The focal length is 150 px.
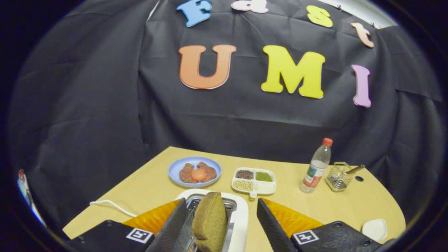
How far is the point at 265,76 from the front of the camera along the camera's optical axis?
717 mm

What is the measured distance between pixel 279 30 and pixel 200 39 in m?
0.46

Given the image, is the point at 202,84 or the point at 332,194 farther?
the point at 202,84

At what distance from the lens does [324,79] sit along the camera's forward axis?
0.66 m

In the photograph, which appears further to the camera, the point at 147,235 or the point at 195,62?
the point at 195,62

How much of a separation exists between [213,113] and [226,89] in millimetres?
157

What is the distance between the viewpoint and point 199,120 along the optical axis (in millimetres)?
795

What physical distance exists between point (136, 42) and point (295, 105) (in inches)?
40.37

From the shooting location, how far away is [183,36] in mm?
712

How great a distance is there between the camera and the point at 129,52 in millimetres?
611

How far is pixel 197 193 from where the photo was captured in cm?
22.1

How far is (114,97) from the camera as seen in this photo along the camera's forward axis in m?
0.60

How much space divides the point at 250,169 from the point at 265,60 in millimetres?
626

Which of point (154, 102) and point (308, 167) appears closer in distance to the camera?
point (308, 167)

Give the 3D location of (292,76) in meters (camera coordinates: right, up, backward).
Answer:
(0.364, 0.315, -0.693)

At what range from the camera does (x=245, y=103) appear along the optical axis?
0.76m

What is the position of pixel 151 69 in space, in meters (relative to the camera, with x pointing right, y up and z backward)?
(-0.420, 0.382, -0.727)
